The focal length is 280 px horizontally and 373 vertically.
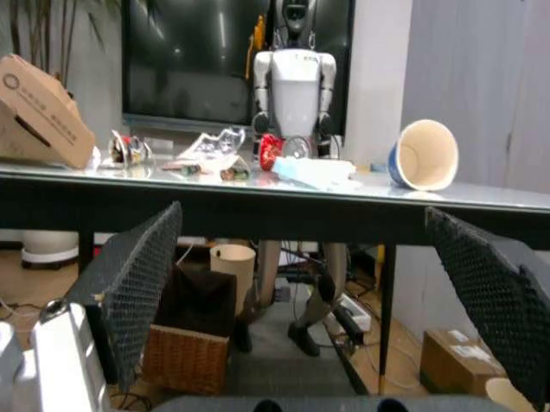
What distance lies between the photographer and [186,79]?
2.402 meters

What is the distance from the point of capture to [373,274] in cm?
245.0

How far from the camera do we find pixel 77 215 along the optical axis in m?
0.290

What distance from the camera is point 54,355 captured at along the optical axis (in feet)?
0.200

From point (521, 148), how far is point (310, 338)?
105.8 centimetres

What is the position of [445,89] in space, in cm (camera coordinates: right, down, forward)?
(91.9, -47.0, 149.6)

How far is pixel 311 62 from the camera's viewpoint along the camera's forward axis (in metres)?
1.164

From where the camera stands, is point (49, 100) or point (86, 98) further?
point (86, 98)

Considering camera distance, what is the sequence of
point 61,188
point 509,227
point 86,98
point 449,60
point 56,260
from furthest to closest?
point 86,98, point 56,260, point 449,60, point 509,227, point 61,188

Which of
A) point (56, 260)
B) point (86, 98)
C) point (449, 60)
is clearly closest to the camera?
point (449, 60)

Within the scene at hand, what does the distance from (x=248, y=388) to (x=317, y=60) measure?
1.037 metres

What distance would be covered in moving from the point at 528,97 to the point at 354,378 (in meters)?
1.091

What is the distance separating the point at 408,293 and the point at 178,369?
1.461 metres

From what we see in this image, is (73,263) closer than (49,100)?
No

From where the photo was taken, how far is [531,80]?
3.488 feet

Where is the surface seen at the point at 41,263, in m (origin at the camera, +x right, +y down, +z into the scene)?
(-1.730, 0.317, 2.044)

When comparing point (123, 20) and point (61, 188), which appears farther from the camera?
point (123, 20)

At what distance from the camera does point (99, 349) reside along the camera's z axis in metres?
0.074

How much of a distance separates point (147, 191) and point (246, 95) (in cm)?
231.5

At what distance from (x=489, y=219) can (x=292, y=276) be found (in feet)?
5.868

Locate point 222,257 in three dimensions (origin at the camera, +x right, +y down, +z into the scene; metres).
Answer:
(-0.279, 0.209, 1.513)

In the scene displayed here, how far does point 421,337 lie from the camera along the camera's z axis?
1680mm

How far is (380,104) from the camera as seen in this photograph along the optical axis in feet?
8.997
